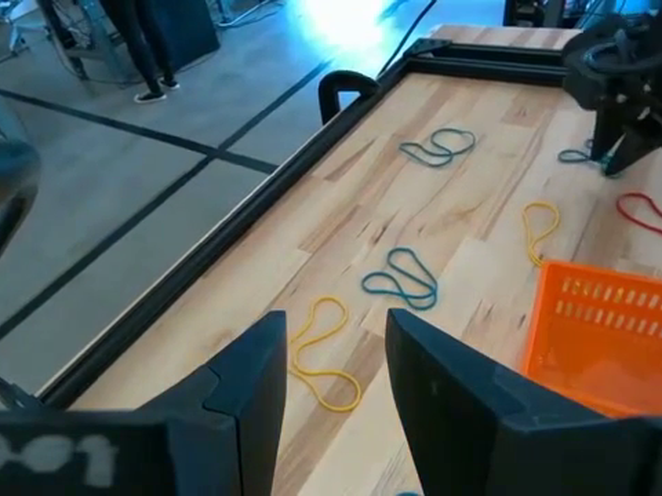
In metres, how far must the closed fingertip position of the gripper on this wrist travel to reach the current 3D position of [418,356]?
0.029

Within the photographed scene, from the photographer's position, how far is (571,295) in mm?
365

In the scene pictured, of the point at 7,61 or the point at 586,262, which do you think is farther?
the point at 7,61

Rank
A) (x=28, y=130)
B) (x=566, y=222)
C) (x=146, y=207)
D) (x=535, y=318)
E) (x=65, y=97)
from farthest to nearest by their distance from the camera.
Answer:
(x=65, y=97)
(x=28, y=130)
(x=146, y=207)
(x=566, y=222)
(x=535, y=318)

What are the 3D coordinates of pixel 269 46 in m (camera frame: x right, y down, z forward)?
(-0.479, -1.558, 3.426)

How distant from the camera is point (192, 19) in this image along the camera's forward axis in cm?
335.3

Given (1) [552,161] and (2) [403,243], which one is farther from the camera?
(1) [552,161]

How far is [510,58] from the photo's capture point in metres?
0.711

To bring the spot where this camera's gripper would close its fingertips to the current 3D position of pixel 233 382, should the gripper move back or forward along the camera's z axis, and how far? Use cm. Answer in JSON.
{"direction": "back", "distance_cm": 4.2}

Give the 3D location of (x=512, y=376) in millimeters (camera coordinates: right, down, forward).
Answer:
(29, 21, 73)

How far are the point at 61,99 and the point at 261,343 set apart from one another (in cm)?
409.9

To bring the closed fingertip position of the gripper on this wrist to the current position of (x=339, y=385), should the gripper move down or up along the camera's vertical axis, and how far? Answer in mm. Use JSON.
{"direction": "down", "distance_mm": 94}

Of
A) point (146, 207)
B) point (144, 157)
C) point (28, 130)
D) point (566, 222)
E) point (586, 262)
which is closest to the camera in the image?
point (586, 262)

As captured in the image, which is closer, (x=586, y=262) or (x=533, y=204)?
(x=586, y=262)

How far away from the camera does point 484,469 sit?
0.208 ft

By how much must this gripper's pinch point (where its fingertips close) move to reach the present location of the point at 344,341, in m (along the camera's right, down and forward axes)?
(0.009, 0.064, 0.294)

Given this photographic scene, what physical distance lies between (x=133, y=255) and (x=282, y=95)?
1.440m

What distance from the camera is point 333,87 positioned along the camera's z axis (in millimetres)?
709

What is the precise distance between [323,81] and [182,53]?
313.8 cm

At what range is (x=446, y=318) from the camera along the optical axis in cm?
40.5

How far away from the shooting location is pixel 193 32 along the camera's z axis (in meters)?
3.390

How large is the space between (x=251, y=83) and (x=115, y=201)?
1.303 m

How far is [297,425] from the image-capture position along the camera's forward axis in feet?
1.161

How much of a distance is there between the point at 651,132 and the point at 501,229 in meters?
0.149

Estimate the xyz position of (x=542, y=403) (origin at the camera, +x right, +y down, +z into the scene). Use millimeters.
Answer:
(30, 22, 64)

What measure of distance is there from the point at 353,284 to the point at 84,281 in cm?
175.0

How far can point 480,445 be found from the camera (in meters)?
0.065
